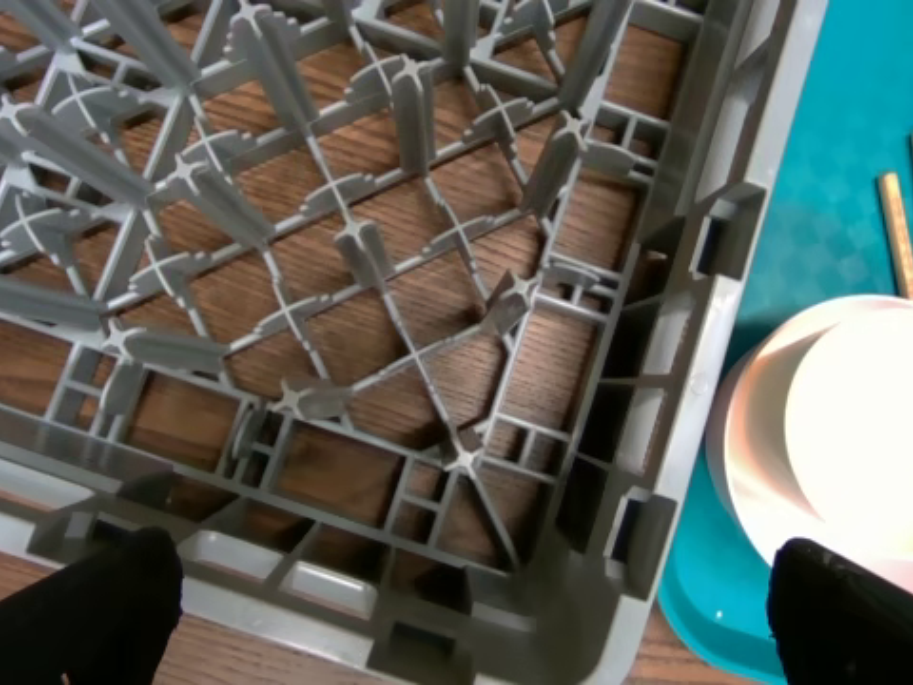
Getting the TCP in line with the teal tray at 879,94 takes 19.1 cm to the right and 5.1 cm up.
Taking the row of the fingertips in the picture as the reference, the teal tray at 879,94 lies above it.
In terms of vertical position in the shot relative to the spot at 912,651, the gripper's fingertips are further up.
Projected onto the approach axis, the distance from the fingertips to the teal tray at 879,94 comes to 24.2 cm.
